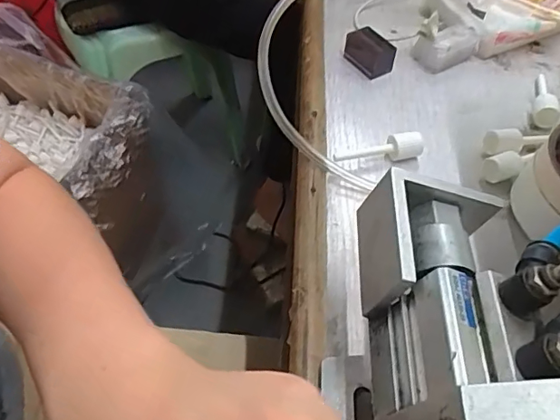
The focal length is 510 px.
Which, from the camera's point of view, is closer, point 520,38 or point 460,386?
point 460,386

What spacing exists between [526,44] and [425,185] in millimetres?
302

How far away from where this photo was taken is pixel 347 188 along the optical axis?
0.352 meters

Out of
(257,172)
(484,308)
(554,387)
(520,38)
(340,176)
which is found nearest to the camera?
(554,387)

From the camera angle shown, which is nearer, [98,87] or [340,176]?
[340,176]

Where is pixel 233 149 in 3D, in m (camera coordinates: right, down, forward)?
(-0.123, -0.158, 1.337)

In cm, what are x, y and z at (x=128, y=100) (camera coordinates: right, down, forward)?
(-22.9, -16.6, 76.9)

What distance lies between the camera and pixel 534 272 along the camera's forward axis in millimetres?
180

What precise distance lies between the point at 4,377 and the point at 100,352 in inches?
9.47

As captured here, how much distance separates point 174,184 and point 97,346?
810 mm

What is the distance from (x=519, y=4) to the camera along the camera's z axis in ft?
1.448

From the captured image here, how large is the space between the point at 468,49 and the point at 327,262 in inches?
9.49

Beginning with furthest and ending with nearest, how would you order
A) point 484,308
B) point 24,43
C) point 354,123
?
1. point 24,43
2. point 354,123
3. point 484,308

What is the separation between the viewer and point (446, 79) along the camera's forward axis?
1.407ft

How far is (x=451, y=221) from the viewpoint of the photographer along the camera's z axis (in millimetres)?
236

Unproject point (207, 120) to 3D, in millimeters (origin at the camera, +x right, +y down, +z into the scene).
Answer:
(-192, -235, 1340)

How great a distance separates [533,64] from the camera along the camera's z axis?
443 mm

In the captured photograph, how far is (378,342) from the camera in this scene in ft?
0.710

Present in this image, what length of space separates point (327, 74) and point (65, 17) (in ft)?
2.421

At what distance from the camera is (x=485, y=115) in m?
0.397

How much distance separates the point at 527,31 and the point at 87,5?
2.656 ft

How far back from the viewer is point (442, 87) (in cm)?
42.0

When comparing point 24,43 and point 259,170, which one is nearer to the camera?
point 24,43
